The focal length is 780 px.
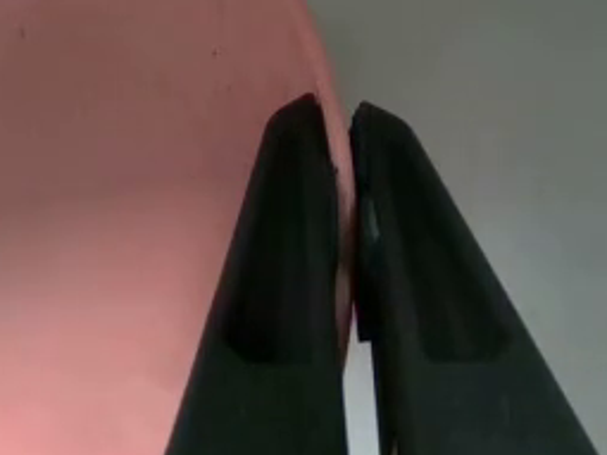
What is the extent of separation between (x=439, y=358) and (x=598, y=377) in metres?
0.085

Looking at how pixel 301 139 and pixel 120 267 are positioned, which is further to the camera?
pixel 120 267

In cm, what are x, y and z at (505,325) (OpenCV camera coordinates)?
(2.1, 1.0, 8.4)

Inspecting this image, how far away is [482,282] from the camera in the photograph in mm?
88

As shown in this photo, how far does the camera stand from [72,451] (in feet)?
0.503

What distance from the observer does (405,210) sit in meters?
0.096

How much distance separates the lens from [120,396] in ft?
0.497

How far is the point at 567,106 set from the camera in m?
0.190

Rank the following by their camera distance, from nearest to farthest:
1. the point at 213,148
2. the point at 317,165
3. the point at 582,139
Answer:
1. the point at 317,165
2. the point at 213,148
3. the point at 582,139

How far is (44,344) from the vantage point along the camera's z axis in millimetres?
160

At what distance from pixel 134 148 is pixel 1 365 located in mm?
54

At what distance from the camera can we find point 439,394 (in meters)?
0.077

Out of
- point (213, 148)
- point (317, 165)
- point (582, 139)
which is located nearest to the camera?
point (317, 165)

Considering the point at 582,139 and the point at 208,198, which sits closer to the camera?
the point at 208,198

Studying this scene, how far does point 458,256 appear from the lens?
91mm

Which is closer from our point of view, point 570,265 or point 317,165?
point 317,165

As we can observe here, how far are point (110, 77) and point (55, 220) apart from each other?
0.106 ft

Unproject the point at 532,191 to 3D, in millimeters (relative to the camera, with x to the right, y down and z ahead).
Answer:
(52, -8, 179)

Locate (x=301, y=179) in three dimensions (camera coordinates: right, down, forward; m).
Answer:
(0.000, -0.006, 0.099)

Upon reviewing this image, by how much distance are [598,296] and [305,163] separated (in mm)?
89

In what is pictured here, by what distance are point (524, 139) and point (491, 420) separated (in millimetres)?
124

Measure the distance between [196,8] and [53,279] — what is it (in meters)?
0.064

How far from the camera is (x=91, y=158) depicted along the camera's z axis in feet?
0.515
